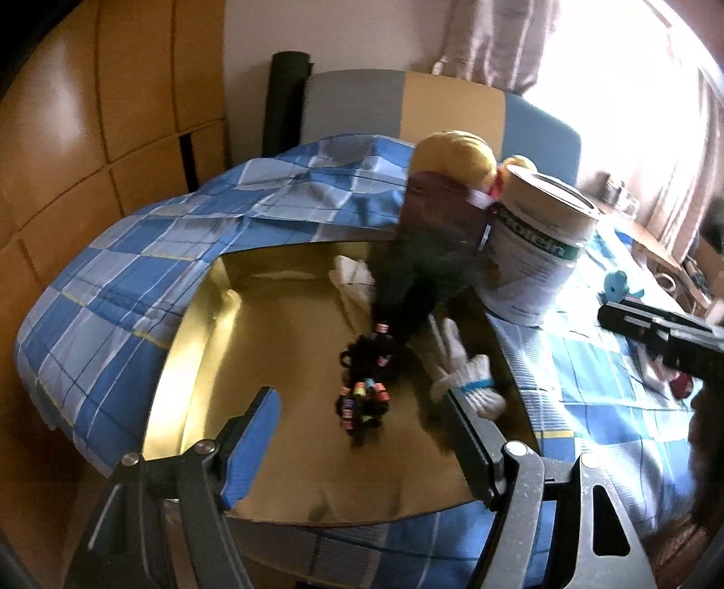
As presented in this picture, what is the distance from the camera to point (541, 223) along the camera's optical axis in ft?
0.74

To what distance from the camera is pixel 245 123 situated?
105.1 centimetres

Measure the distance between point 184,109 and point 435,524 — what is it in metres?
1.40

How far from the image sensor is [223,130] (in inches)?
40.82

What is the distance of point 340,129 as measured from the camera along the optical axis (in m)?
0.86

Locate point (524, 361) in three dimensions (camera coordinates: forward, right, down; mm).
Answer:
(256, 176, 48)

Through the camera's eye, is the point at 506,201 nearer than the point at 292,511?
No

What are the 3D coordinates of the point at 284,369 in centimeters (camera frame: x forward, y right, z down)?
(25.2, -7.1, 5.0)

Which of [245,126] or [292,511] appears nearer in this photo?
[292,511]

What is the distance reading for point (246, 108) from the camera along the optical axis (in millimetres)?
996

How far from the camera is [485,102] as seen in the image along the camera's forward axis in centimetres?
71.0

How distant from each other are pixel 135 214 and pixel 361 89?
86.5 centimetres

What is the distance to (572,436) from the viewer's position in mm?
186

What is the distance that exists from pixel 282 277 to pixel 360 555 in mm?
311

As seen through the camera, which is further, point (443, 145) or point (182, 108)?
point (182, 108)

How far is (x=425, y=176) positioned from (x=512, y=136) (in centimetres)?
82.3

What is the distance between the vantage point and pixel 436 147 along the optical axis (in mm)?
320

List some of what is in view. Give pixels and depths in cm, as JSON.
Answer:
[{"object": "padded headboard", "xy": [453, 108], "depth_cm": 75.0}, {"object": "yellow-haired doll", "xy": [448, 181], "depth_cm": 29.8}, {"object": "large protein tub", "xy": [539, 253], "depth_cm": 24.3}, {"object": "blue checked cloth", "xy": [150, 272], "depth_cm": 36.5}, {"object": "gold tray", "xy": [290, 453], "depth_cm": 19.5}]
